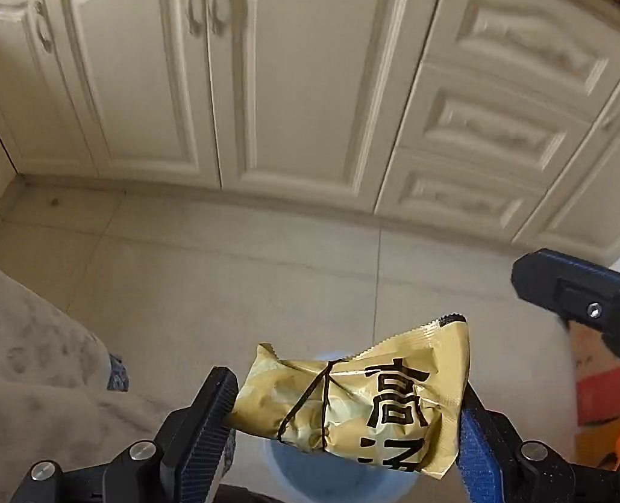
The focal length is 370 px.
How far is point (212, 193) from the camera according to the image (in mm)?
1088

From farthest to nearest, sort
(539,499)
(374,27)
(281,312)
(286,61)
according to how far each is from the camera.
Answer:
(281,312) → (286,61) → (374,27) → (539,499)

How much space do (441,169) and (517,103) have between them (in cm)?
26.4

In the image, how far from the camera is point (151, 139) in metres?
0.94

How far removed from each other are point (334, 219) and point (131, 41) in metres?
0.71

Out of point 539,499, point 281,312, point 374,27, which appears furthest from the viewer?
point 281,312

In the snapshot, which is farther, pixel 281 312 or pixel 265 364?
pixel 281 312

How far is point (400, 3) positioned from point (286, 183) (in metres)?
0.57

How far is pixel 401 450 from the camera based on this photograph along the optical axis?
92 millimetres

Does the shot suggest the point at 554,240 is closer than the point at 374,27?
No

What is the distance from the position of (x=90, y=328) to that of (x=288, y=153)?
26.07 inches

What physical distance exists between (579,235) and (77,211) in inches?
60.80

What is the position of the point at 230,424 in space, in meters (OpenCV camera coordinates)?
(-0.023, 0.049, 0.100)

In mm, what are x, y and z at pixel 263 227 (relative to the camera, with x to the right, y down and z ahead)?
(-128, -67, 1034)

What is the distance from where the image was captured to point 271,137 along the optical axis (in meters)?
0.90

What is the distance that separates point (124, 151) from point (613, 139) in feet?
4.24

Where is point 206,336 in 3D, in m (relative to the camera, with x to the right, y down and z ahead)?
(-0.240, 0.193, 0.847)

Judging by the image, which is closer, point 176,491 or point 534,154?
point 176,491

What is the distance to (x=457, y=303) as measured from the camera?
95.5 cm

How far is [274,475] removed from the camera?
25.94 inches

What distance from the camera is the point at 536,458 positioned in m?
0.06

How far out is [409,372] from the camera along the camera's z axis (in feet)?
0.34

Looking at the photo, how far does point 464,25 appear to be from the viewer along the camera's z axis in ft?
1.91
